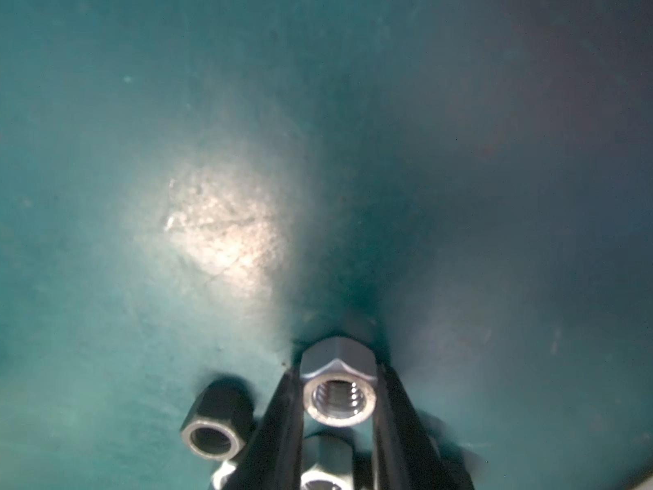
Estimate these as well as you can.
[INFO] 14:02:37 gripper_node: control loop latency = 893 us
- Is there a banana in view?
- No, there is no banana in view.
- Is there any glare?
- Yes, a bright glare on the left.
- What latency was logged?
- 893 us
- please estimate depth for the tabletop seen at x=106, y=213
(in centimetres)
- Around 7.3 cm.
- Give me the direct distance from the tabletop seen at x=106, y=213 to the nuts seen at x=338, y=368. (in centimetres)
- Around 7.4 cm.
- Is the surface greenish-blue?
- Yes, it's greenish-blue.
